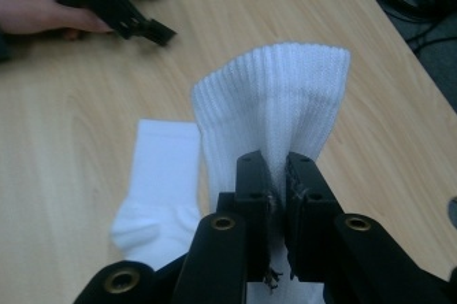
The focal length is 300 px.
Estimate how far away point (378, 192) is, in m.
0.355
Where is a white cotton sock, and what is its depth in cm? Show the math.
Location: (158, 218)
Edges: (130, 185), (196, 202)
Apparent size = √((196 − 130)² + (202 − 185)²) = 68 px
True size ≈ 7.1 cm
Depth = focal length × true size ÷ apparent size = 300 × 7.1 ÷ 68 = 31.3 cm
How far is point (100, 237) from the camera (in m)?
0.288
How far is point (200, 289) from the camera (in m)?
0.053
